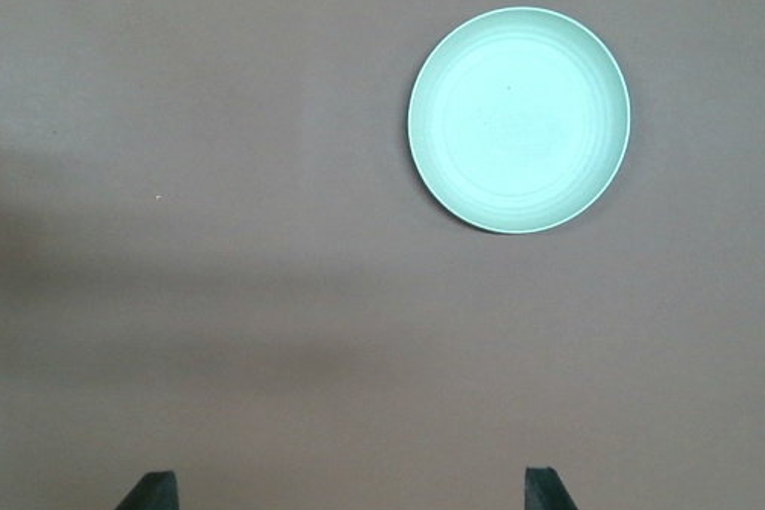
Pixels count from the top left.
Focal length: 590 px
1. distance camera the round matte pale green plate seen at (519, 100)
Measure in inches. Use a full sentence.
The distance from the camera to the round matte pale green plate seen at (519, 100) is 23.8 inches.
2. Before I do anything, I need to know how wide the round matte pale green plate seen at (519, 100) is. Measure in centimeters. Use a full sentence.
From the image, the width of the round matte pale green plate seen at (519, 100) is estimated at 22.1 centimeters.
